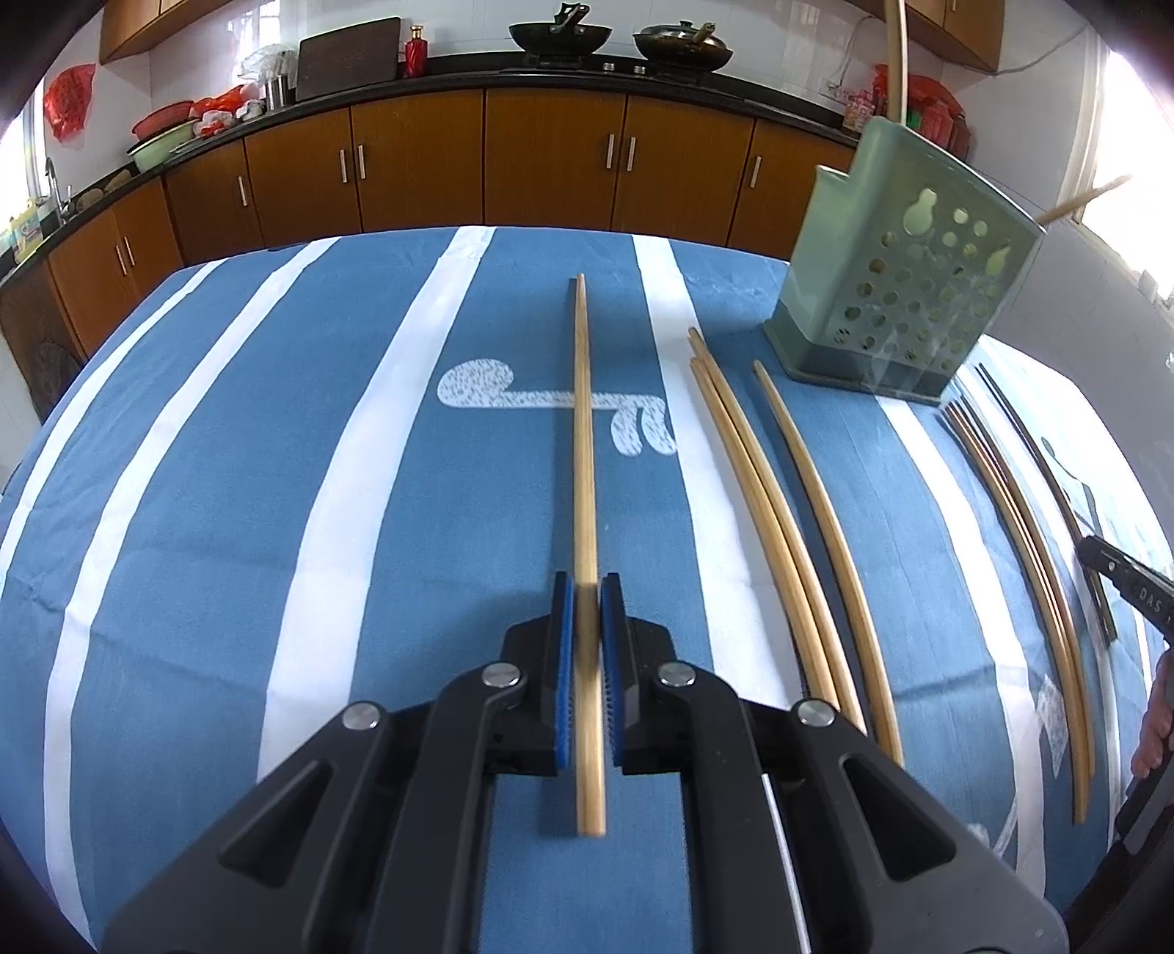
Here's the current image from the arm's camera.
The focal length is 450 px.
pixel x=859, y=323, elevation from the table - 4.0 cm
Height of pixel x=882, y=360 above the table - 2.2 cm
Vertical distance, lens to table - 12.4 cm
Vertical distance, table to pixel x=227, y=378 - 0.0 cm
